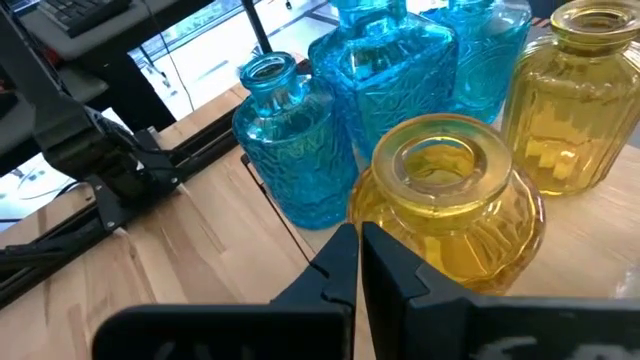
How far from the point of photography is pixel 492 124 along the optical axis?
9.58 inches

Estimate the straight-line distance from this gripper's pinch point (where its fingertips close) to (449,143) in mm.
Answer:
47

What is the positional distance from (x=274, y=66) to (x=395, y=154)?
0.085 metres

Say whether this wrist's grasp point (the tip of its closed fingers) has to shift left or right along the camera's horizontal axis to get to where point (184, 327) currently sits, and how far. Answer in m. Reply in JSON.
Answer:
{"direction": "left", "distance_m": 0.026}

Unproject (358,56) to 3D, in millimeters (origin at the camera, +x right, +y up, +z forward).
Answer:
(17, 65, 170)

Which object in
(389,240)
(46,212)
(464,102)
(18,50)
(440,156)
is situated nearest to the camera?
(389,240)

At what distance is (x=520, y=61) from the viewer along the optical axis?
0.170 m

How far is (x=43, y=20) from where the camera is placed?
32.68 inches

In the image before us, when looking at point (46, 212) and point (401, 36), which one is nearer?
point (401, 36)

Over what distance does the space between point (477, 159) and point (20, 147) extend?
886 millimetres

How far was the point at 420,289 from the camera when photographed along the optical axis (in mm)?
63

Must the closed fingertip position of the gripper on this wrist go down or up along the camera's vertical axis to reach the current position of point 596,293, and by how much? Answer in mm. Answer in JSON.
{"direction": "down", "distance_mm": 37}

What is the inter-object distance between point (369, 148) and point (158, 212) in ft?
1.362

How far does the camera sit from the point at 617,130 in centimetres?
15.5

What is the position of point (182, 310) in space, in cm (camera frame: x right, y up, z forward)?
(-1.6, -1.4, 3.5)

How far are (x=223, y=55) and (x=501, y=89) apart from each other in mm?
3130

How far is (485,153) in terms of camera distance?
110 millimetres

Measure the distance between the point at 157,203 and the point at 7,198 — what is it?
9.247 ft

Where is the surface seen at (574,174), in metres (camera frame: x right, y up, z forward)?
(0.137, 0.003, 0.177)

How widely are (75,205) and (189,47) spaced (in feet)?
10.608

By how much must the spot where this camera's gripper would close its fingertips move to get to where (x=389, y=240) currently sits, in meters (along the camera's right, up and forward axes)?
(0.007, 0.002, -0.020)

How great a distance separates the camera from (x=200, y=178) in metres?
0.525

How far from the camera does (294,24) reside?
9.876 ft

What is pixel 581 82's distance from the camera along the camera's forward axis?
0.145m

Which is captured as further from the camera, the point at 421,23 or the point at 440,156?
the point at 421,23

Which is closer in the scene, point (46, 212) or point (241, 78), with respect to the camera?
point (241, 78)

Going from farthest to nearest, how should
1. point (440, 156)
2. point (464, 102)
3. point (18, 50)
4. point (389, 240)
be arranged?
point (18, 50), point (464, 102), point (440, 156), point (389, 240)
